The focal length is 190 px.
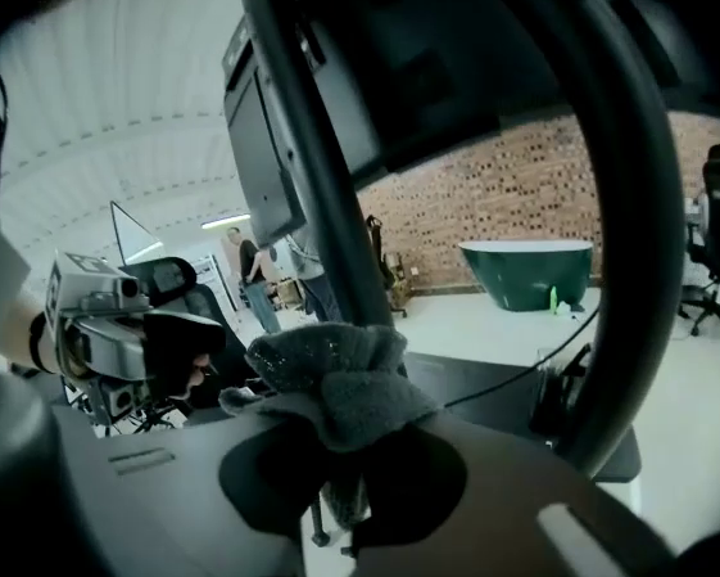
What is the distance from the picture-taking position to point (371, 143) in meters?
0.197

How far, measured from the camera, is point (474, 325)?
1686mm

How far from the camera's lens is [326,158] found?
142 millimetres

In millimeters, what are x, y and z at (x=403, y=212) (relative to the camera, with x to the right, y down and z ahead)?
(593, -1028, 2525)

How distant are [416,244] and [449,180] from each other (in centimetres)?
91.9

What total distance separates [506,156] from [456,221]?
92.2cm

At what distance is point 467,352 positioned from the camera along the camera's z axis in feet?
4.574

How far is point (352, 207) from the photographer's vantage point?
6.24 inches

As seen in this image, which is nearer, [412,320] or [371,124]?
[371,124]

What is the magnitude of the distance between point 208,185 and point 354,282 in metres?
4.019

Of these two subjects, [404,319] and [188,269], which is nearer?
[188,269]

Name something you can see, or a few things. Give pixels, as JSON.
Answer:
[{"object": "cloth", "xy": [338, 370]}]

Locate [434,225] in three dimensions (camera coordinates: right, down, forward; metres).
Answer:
(0.945, -0.803, 2.342)

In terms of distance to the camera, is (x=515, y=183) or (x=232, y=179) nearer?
(x=515, y=183)

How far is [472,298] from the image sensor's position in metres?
2.166

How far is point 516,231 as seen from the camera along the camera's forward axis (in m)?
1.775

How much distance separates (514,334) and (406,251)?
1761 millimetres

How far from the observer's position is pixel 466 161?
1.821 metres
